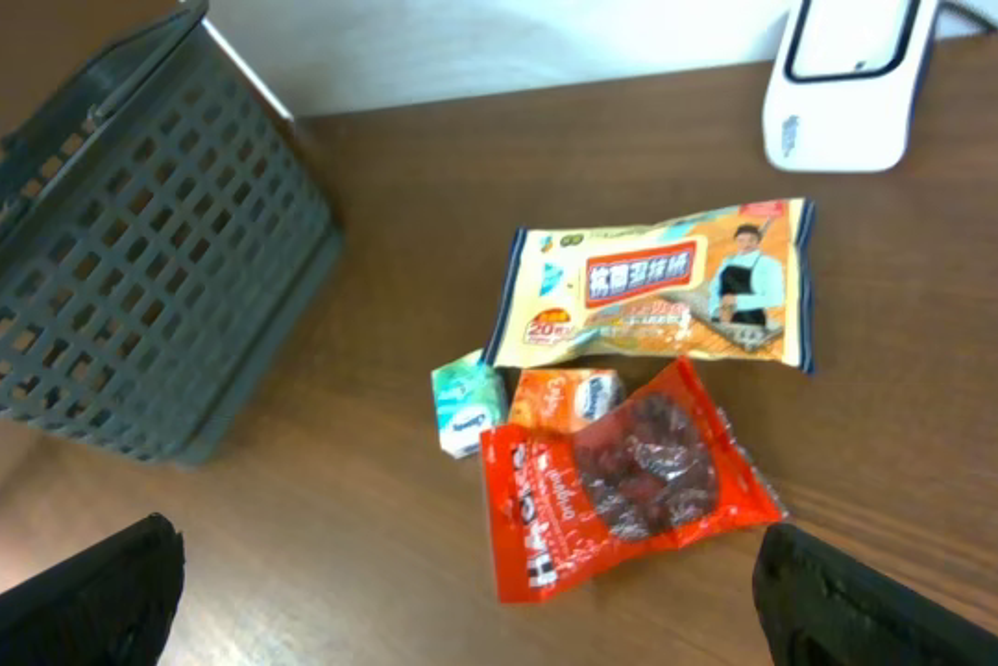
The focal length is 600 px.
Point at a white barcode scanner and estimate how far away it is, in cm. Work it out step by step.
Pixel: (854, 49)
Edge pixels: (774, 67), (913, 96)
Apparent size = sqrt((913 - 774)^2 + (96 - 67)^2) = 142 px
True size ≈ 9.3 cm
Depth = focal length * true size / apparent size = 600 * 9.3 / 142 = 39.3 cm
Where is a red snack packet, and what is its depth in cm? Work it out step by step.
Pixel: (608, 493)
Edge pixels: (491, 520), (732, 438)
Apparent size = sqrt((732 - 491)^2 + (520 - 438)^2) = 255 px
True size ≈ 15.4 cm
Depth = focal length * true size / apparent size = 600 * 15.4 / 255 = 36.2 cm
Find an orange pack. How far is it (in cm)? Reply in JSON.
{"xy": [564, 398], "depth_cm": 41.4}
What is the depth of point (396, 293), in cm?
62.5
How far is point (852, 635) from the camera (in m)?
0.07
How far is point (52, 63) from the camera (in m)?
0.79
